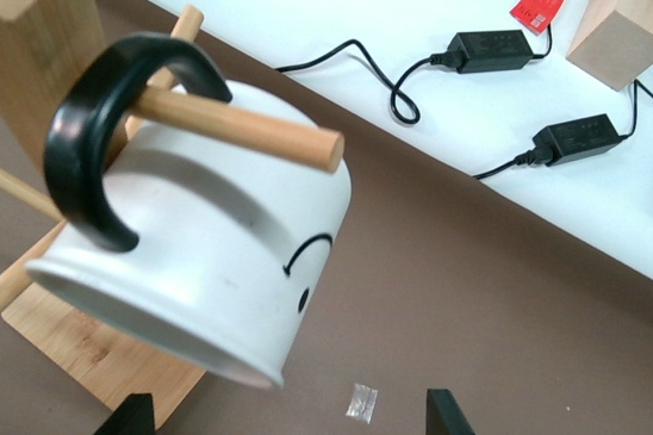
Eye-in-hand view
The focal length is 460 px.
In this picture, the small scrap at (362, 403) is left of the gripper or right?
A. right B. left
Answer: A
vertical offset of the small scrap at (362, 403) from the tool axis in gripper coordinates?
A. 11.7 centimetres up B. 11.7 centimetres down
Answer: B
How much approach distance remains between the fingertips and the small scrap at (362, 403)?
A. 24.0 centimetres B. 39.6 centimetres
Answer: A
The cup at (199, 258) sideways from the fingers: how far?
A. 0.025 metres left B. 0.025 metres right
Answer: A
